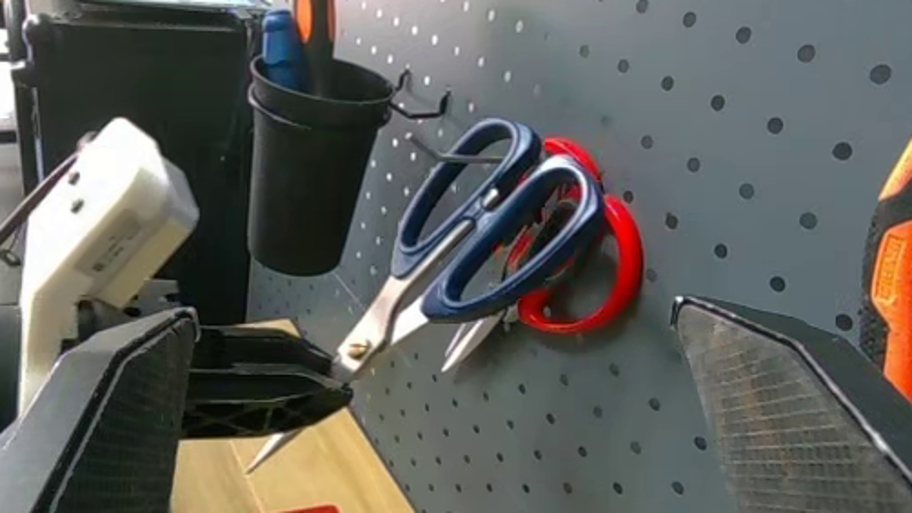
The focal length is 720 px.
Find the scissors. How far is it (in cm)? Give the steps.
Location: (440, 261)
Endpoints: (337, 377), (559, 154)
Apparent size = sqrt((559 - 337)^2 + (377 - 154)^2) = 315 px
True size ≈ 12.6 cm
Distance from the camera = focal length * true size / apparent size = 720 * 12.6 / 315 = 28.8 cm
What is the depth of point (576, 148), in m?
0.313
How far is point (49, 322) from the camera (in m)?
0.206
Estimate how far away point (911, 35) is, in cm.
19.8
